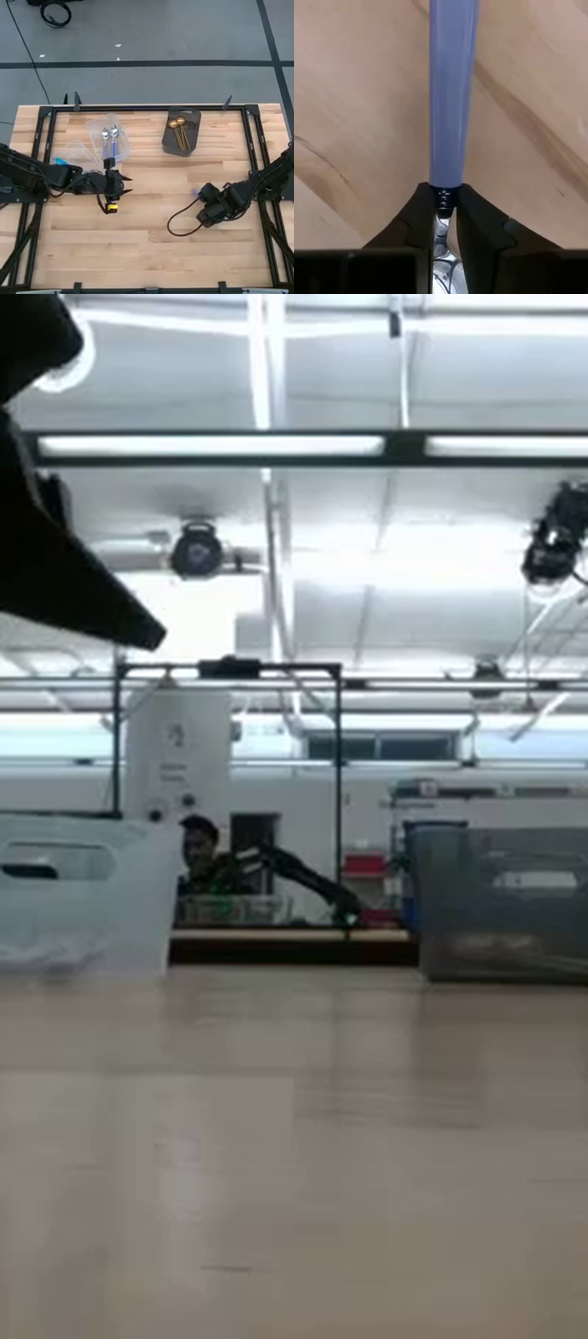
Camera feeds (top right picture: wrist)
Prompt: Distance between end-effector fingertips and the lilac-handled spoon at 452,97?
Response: approx. 3.9 centimeters

